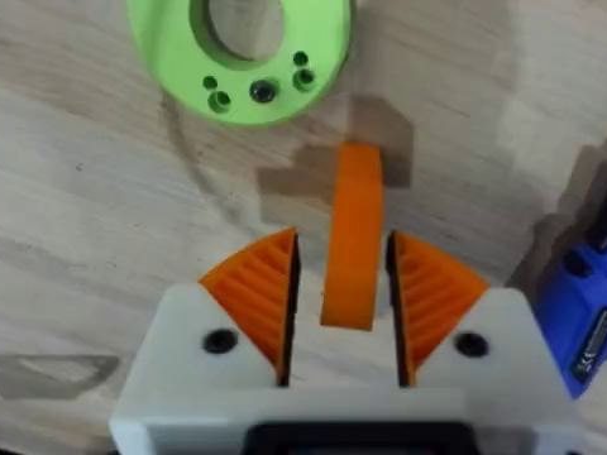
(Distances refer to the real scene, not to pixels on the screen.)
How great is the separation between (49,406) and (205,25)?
31.0 centimetres

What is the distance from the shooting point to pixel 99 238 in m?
0.273

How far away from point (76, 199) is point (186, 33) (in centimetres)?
12.2

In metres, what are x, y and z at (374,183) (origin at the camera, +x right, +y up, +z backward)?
(0.030, 0.018, -0.193)

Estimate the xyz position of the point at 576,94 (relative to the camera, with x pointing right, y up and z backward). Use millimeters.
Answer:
(124, 61, -201)

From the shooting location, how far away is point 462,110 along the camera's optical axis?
0.692 feet

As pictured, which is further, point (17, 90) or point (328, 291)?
point (17, 90)

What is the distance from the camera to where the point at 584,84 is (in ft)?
0.651

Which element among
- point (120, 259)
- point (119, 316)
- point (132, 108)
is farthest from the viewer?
point (119, 316)

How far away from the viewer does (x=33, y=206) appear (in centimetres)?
26.5

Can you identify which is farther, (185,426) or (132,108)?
(132,108)

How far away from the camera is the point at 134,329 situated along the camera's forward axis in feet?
1.012

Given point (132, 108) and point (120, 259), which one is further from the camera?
point (120, 259)

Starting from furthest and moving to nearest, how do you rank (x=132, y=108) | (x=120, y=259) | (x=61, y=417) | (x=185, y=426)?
1. (x=61, y=417)
2. (x=120, y=259)
3. (x=132, y=108)
4. (x=185, y=426)

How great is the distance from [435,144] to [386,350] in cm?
14.2

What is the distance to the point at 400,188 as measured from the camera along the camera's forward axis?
0.773ft

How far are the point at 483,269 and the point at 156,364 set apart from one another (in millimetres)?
191

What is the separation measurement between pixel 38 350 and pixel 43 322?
0.094 feet

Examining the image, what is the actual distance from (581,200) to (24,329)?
34.7 centimetres

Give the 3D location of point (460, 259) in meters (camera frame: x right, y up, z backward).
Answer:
(0.088, -0.018, -0.254)

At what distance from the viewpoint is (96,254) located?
279 millimetres

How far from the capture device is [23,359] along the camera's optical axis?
0.335 metres

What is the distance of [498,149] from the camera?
219 mm
